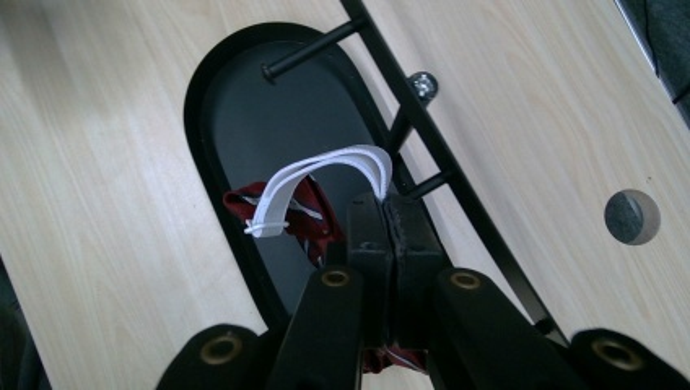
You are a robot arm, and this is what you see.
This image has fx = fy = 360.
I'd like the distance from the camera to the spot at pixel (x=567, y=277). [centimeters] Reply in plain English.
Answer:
The depth of the spot at pixel (x=567, y=277) is 30.4 cm.
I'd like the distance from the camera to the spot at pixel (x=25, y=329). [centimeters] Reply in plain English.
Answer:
The depth of the spot at pixel (x=25, y=329) is 38.4 cm.
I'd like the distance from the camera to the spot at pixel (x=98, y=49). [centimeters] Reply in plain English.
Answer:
The depth of the spot at pixel (x=98, y=49) is 33.0 cm.
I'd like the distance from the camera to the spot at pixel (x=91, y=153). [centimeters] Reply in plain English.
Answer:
The depth of the spot at pixel (x=91, y=153) is 32.0 cm.
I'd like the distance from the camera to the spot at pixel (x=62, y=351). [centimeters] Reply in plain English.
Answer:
The depth of the spot at pixel (x=62, y=351) is 30.2 cm.
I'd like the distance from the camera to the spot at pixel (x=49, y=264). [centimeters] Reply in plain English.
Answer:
The depth of the spot at pixel (x=49, y=264) is 31.0 cm.
